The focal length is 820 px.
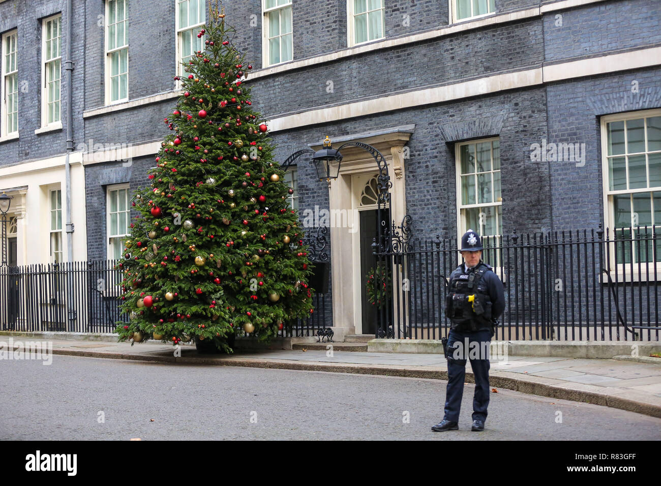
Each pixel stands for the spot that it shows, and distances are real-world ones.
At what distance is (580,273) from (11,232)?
16.9 metres

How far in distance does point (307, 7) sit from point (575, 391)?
1021 cm

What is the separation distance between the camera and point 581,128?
41.5 feet

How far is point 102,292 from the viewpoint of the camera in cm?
1894

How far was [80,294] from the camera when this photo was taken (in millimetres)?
19547

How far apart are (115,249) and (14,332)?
10.6ft

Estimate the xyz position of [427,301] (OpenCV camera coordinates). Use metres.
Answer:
(1.55, 0.94, 13.09)

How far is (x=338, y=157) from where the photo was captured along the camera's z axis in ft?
49.5

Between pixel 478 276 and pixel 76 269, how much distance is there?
13866mm

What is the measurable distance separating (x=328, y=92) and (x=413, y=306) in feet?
15.2

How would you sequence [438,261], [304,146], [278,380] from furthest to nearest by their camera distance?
[304,146]
[438,261]
[278,380]

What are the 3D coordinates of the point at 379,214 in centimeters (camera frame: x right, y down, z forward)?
(86, -50, 1446)

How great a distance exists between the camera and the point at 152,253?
13359 mm

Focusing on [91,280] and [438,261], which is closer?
[438,261]

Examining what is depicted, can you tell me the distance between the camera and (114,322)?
62.7ft

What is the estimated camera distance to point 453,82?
14133 mm

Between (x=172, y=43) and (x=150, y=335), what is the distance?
8.21 m

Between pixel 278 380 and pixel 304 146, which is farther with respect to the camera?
pixel 304 146

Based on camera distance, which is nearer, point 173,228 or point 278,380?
point 278,380

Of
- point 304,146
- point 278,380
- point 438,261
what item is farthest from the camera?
point 304,146

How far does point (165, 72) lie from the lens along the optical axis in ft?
62.4

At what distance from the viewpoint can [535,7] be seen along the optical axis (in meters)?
13.2
